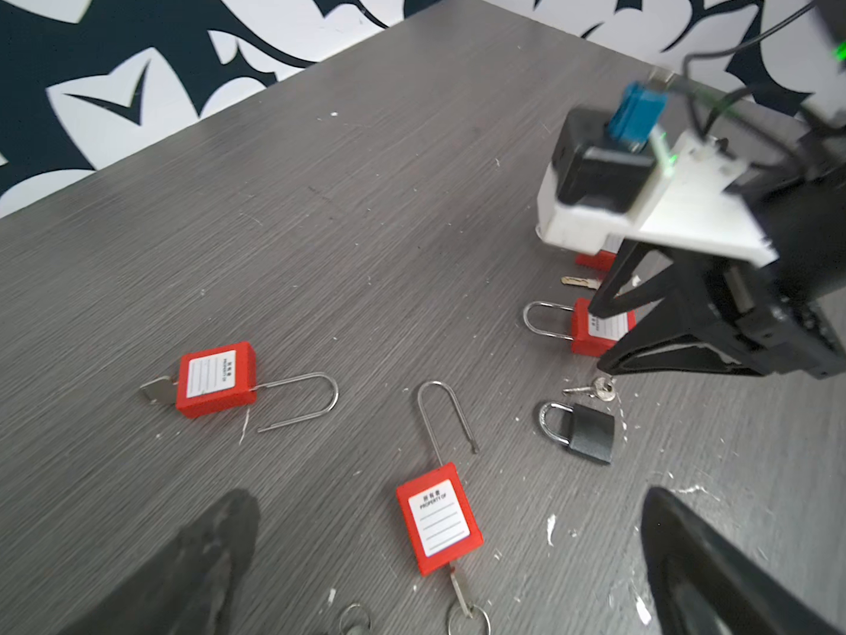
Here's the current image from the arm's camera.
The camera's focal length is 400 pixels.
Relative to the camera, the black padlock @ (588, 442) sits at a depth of 27.0 centimeters.
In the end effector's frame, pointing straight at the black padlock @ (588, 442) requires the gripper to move down.
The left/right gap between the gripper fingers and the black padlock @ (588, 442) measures 10.1 centimeters right.
